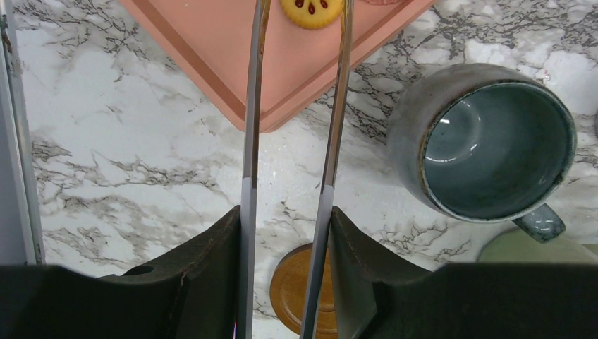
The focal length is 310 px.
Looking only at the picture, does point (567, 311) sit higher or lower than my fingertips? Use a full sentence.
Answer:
In the picture, point (567, 311) appears lower than the fingertips.
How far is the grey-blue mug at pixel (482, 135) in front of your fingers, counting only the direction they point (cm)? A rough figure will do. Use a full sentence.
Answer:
In the pointing direction, the distance still to close between the jaws and the grey-blue mug at pixel (482, 135) is 9 cm.
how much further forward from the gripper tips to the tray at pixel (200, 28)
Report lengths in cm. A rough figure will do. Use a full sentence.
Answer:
Ignoring sideways offset, the tray at pixel (200, 28) is ahead of the fingertips along the gripper's pointing direction by 14 cm.
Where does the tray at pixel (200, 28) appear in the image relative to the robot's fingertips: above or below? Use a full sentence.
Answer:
In the image, the tray at pixel (200, 28) is above the robot's fingertips.
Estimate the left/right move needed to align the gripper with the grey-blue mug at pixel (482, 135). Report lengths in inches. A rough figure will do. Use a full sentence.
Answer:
The horizontal offset in the image from the tool tip to the grey-blue mug at pixel (482, 135) is 6 in right.
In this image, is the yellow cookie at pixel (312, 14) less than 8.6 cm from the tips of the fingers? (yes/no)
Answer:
No.
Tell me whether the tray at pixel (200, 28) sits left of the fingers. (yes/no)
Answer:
Yes.
